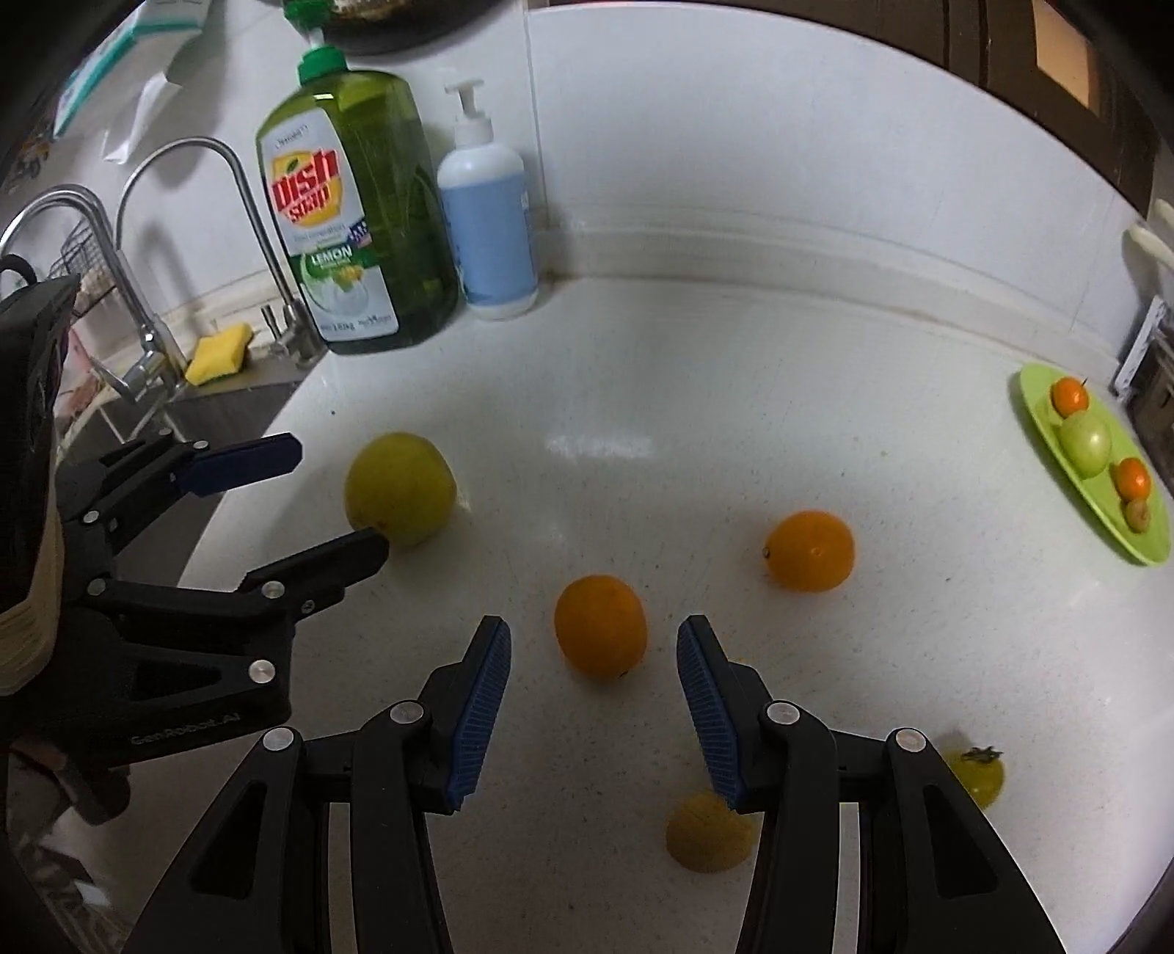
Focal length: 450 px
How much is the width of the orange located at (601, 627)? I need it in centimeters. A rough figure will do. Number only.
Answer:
3
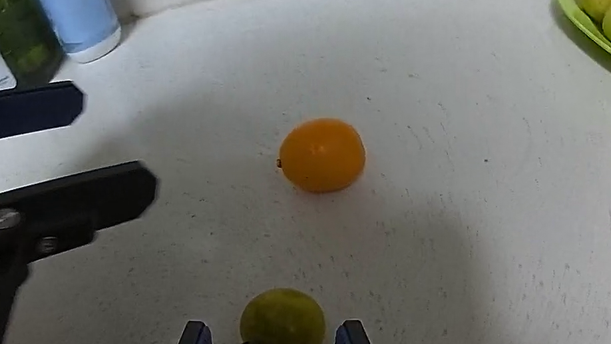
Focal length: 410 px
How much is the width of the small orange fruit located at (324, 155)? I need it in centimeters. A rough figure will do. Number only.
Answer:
4
